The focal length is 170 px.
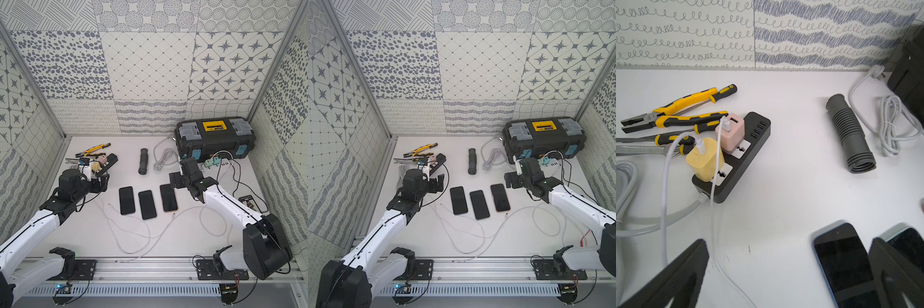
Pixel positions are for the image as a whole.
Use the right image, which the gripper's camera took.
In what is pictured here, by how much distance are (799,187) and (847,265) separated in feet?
0.41

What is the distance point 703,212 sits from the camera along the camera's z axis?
0.27m

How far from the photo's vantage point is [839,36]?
436 mm

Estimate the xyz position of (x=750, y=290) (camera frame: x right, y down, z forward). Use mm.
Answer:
(-23, 159, 224)

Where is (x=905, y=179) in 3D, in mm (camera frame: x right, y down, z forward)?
(263, 46, 306)

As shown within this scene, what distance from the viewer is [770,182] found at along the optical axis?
0.977 ft

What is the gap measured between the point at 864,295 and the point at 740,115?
1.135 feet

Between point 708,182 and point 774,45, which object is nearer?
point 708,182

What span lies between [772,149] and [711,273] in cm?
19.6

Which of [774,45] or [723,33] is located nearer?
[723,33]

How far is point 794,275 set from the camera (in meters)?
0.23

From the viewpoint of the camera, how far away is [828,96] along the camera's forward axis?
41.8 cm

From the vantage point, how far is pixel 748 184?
0.29 meters

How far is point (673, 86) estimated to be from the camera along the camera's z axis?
1.331 ft

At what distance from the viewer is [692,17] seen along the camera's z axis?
1.276 feet

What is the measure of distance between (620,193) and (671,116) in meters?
0.14

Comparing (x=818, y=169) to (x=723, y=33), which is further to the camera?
(x=723, y=33)

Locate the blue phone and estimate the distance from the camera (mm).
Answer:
[842, 261], 232 mm
